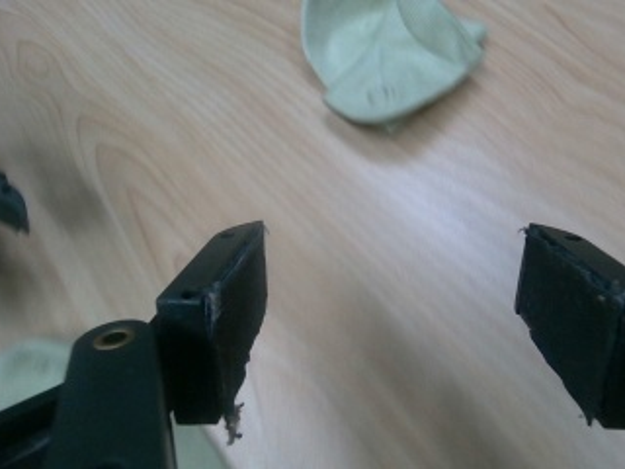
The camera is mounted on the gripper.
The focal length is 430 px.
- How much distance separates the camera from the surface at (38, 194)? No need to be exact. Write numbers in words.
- Nine inches.
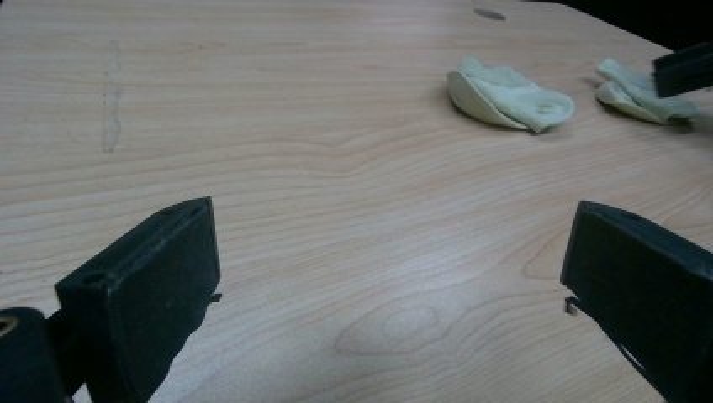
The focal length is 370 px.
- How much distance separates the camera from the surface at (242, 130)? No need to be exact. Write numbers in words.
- Nine inches.
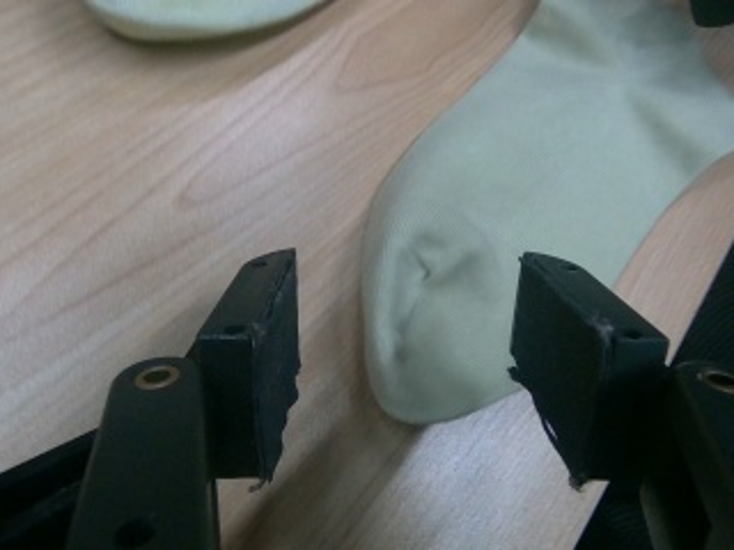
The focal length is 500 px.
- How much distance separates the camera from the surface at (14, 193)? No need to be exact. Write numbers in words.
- Five inches.
